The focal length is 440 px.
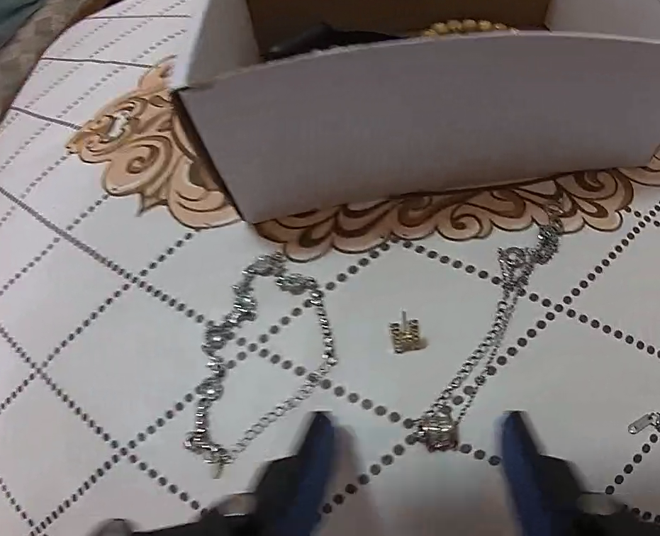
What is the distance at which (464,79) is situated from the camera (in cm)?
11.5

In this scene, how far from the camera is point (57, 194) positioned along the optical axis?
0.677 feet

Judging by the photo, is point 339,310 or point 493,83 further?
point 339,310

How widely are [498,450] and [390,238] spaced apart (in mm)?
83

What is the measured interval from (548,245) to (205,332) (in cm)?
13.0

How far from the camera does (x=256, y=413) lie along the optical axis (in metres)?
0.136

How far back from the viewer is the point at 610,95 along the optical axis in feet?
0.391

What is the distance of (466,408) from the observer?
126 mm

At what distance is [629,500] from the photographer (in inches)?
3.94

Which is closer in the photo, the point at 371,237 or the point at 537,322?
the point at 537,322

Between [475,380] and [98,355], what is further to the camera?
[98,355]

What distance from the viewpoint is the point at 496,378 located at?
0.420ft

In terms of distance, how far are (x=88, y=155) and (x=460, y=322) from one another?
21.6 cm

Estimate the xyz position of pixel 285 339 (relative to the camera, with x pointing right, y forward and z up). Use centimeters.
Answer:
(-1.6, 14.7, -2.4)

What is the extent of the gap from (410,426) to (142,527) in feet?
0.335

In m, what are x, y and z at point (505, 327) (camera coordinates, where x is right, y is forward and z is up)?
(0.058, 0.136, -0.019)

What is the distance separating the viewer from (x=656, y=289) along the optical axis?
0.131m
